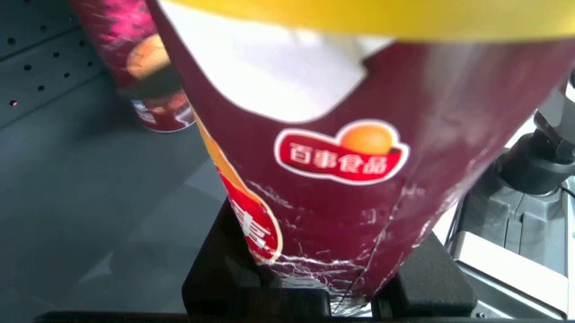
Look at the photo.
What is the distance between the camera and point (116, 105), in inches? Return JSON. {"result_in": 11.7}
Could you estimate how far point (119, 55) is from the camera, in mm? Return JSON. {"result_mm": 223}
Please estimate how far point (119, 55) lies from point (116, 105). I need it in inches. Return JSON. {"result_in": 3.6}
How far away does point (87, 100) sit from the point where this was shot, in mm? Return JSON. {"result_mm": 293}
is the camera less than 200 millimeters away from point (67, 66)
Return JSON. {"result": false}
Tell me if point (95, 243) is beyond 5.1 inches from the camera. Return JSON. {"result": true}
